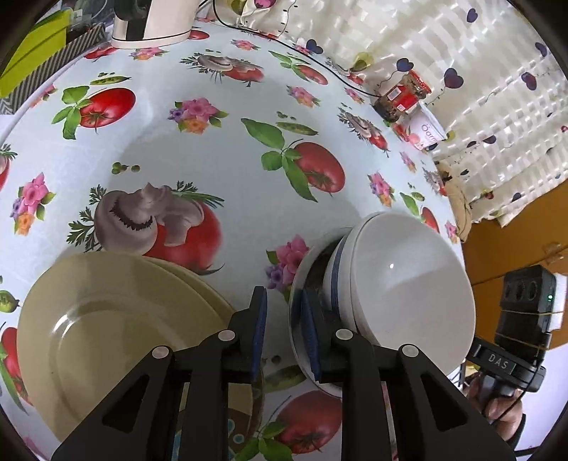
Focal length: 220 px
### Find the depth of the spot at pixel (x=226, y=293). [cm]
14.3

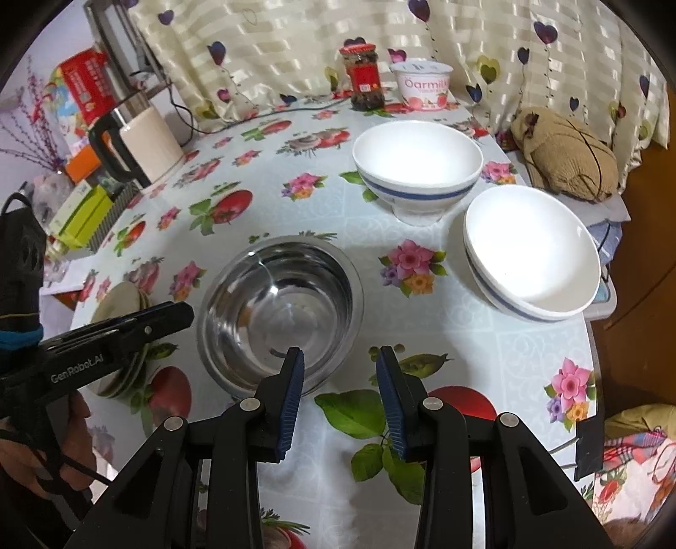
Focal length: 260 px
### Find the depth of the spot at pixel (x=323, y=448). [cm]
15.4

